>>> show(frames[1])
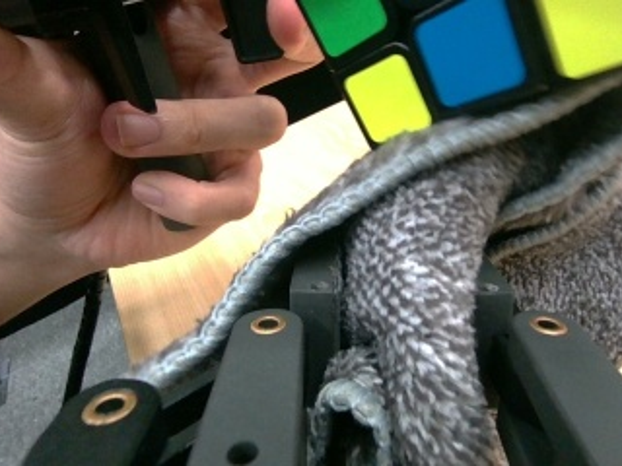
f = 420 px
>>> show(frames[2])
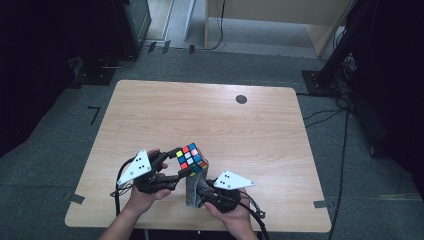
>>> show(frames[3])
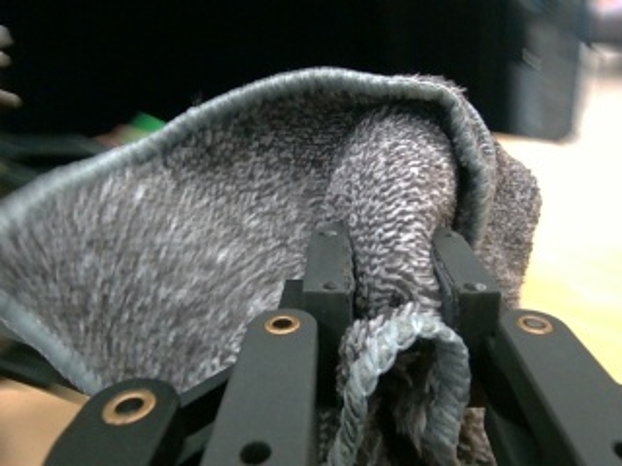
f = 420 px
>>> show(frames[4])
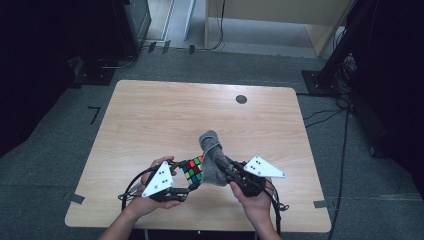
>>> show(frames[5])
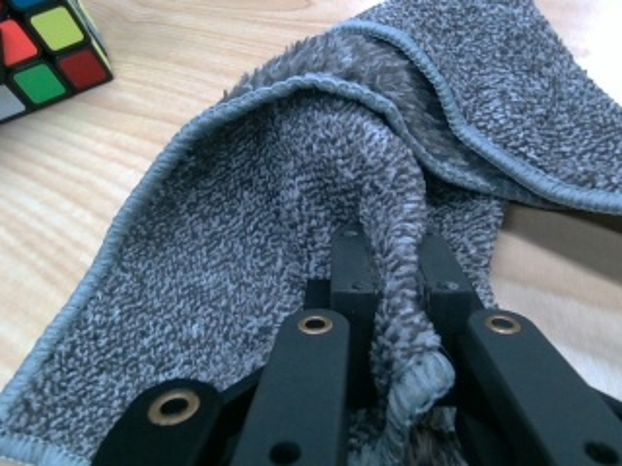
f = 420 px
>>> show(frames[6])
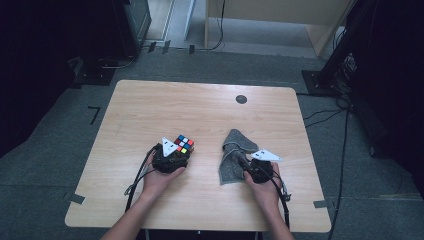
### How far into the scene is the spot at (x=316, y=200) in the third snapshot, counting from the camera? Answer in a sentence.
The spot at (x=316, y=200) in the third snapshot is at a depth of 13.2 centimetres.

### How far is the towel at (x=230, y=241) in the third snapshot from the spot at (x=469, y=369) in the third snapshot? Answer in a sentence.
The 3D distance between the towel at (x=230, y=241) in the third snapshot and the spot at (x=469, y=369) in the third snapshot comes to 8.9 centimetres.

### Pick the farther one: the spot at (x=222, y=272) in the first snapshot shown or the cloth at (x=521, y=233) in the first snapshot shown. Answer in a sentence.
Of the spot at (x=222, y=272) in the first snapshot shown and the cloth at (x=521, y=233) in the first snapshot shown, the camera is farther from the spot at (x=222, y=272) in the first snapshot shown.

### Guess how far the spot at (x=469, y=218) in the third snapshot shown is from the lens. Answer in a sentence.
The estimated depth of the spot at (x=469, y=218) in the third snapshot shown from the camera is 10.6 centimetres.

